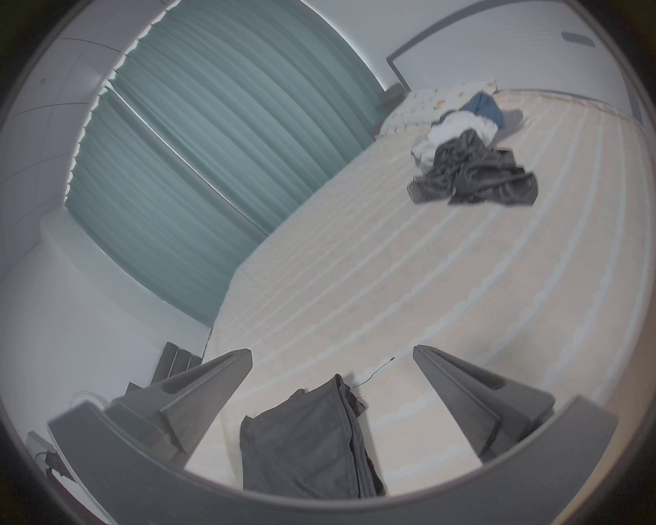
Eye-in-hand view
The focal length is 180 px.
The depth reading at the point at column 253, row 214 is 1.6m.
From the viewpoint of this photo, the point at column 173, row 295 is 1.8m away.
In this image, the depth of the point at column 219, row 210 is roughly 1.5m.
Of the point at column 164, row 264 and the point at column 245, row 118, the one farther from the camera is the point at column 164, row 264.
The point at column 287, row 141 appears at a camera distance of 1.3m.
